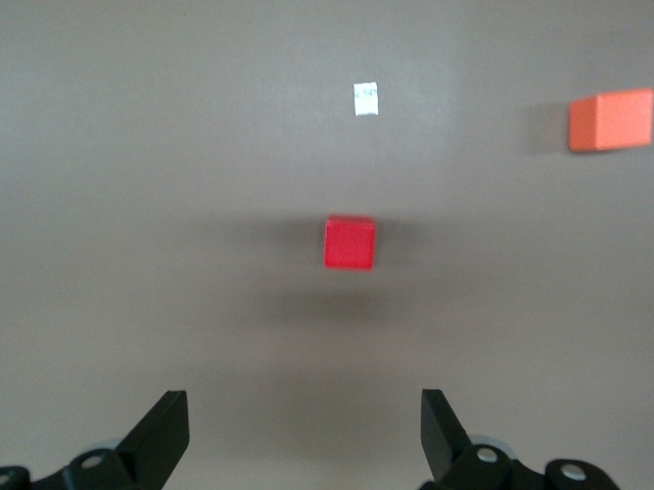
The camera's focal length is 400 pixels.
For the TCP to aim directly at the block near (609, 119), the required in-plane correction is 26.4 centimeters right and 16.3 centimeters up.
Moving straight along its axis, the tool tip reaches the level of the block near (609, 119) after 20.9 centimeters.
